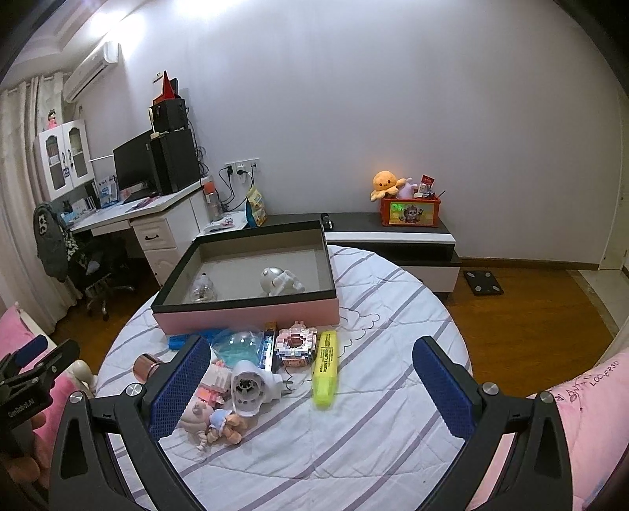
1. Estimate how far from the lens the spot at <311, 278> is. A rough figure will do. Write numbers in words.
four hundred seventeen millimetres
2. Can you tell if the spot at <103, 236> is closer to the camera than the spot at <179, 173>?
no
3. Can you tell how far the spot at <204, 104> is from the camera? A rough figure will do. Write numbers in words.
one thousand one hundred seventy-three millimetres
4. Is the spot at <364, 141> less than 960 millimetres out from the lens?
no
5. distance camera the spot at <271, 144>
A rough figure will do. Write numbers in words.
one thousand two hundred ninety-seven millimetres
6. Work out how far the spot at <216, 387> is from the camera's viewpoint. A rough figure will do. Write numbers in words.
two hundred thirty-four millimetres
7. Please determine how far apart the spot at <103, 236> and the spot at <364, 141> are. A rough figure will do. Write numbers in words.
two thousand forty-four millimetres
